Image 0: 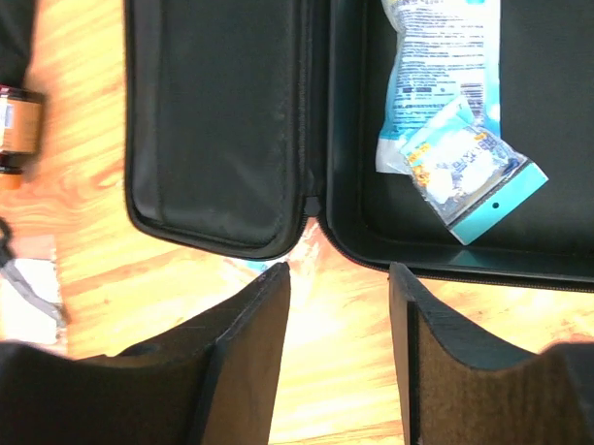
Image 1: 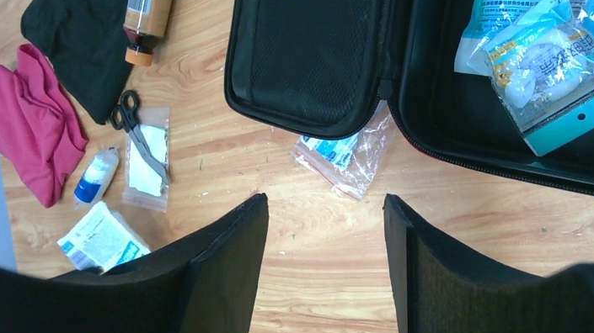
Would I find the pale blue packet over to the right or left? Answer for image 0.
Right
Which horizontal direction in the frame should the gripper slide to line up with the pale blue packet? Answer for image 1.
Right
